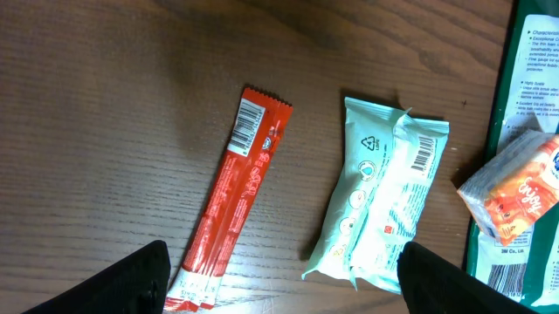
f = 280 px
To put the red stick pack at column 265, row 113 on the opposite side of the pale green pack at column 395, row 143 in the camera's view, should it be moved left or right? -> right
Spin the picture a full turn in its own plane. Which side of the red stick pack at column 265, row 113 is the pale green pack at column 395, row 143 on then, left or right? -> right
